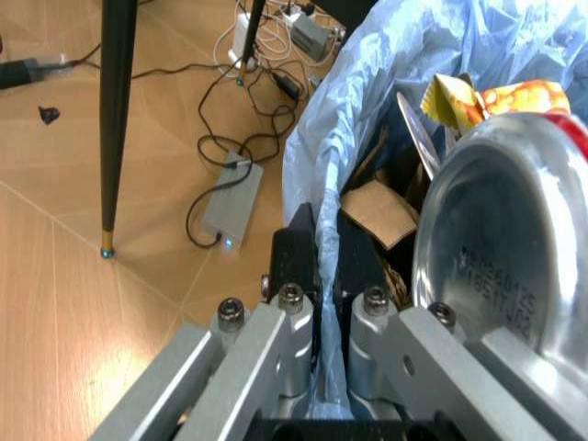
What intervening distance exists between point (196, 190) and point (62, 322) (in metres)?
0.450

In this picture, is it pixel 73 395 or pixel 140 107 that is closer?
pixel 73 395

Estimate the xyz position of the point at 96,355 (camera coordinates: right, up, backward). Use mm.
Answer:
(-473, -241, -714)

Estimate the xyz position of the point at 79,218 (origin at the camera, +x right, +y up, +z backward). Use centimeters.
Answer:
(-59.8, 0.7, -83.4)

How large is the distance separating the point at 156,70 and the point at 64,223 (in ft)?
1.886

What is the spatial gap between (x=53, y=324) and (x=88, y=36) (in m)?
0.842

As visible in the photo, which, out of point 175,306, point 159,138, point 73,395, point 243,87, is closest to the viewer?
point 73,395

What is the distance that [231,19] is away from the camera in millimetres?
1471

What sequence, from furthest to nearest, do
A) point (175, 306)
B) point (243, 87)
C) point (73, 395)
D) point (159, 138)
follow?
point (243, 87) → point (159, 138) → point (175, 306) → point (73, 395)

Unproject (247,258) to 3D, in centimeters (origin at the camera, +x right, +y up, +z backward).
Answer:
(-14.3, -8.9, -96.2)

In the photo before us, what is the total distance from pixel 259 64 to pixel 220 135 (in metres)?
0.414

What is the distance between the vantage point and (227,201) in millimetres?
982

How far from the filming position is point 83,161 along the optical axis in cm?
90.7

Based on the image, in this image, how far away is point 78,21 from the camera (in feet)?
3.711

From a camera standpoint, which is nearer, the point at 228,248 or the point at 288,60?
the point at 228,248

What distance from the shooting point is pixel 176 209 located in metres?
0.947

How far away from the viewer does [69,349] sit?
2.298 feet

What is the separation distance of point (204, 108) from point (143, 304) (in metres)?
0.617

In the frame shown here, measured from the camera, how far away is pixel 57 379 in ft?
2.195

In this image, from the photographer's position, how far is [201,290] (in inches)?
34.26

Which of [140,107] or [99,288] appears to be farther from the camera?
[140,107]

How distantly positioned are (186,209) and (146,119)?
1.016 feet

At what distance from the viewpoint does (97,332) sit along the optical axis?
0.735 metres
